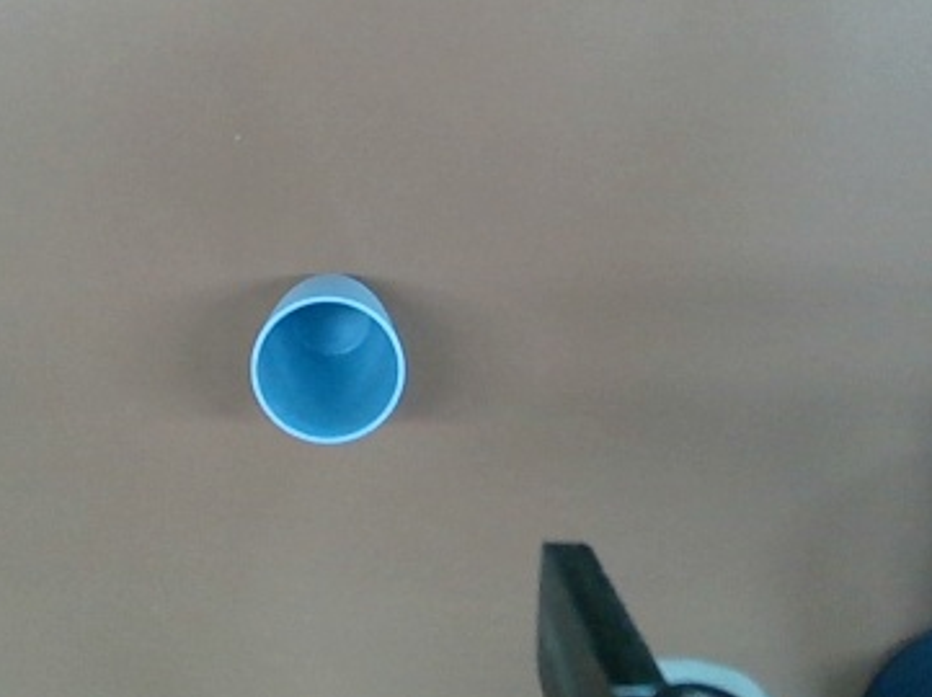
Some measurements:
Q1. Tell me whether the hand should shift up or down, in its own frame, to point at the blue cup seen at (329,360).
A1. down

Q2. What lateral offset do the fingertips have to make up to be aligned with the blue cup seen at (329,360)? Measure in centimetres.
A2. 1.9 to the right

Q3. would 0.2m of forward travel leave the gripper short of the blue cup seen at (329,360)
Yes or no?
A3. yes

